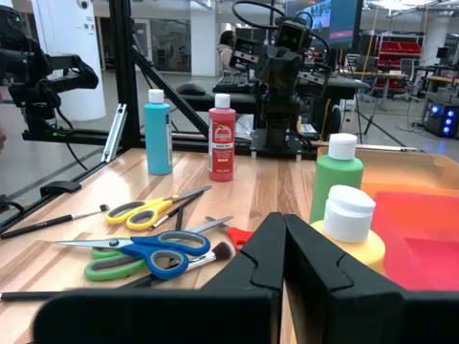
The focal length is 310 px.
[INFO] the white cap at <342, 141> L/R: right
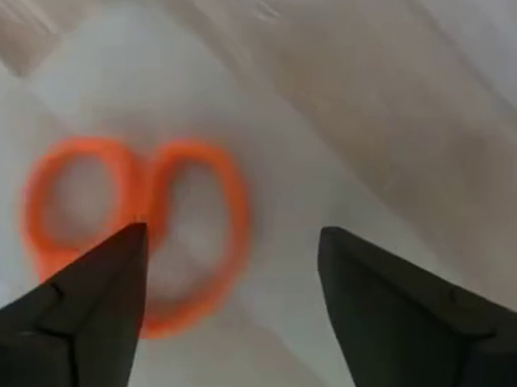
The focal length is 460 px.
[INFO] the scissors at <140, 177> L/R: left
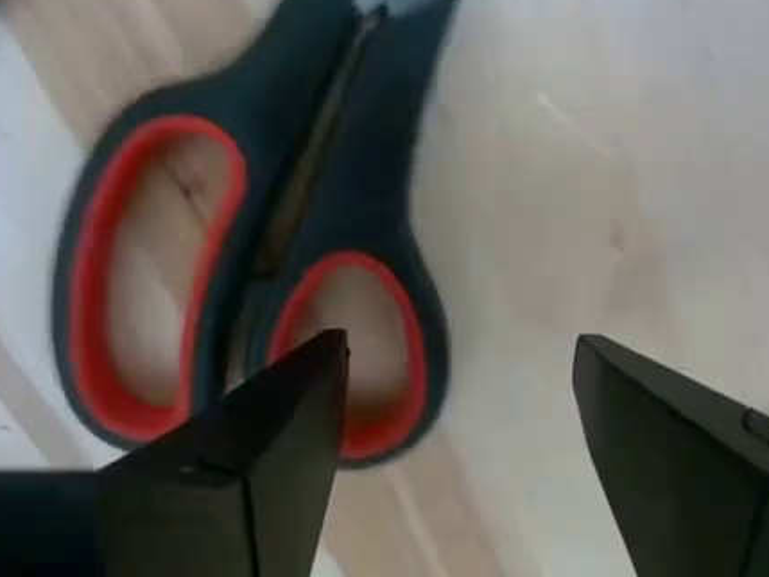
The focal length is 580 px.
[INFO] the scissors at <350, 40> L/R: left
